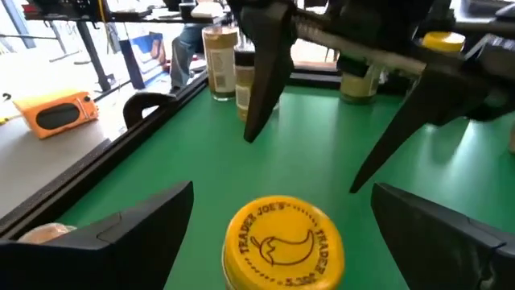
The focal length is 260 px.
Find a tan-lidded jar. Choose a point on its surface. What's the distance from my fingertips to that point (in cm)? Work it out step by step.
Where the fingertips would meet: pixel (284, 193), depth ≈ 11.0 cm
Tan-lidded jar: pixel (219, 35), depth ≈ 39.3 cm
Ahead = object depth - fingertip depth = 39.3 - 11.0 = 28.3 cm
Right of the fingertips ≈ -7.2 cm
Down from the fingertips ≈ -18.8 cm
Straight-line distance = sqrt(ahead^2 + right^2 + down^2) = sqrt(28.3^2 + (-7.2)^2 + (-18.8)^2) = 34.7 cm
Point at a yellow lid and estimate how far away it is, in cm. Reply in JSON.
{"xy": [444, 41], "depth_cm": 34.3}
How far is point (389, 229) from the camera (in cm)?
9.4
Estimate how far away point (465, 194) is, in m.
0.26
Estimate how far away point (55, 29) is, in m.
2.96
